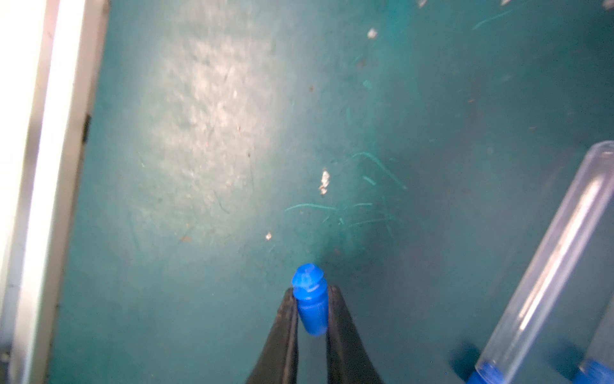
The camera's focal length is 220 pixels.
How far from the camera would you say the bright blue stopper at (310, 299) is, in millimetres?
82 millimetres
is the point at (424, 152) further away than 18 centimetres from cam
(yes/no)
No
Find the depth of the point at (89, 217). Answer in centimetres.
11.7 centimetres
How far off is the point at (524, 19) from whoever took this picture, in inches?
4.9 inches
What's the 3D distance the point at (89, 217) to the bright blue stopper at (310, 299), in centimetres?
12.7 centimetres
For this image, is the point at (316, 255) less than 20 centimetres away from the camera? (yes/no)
Yes
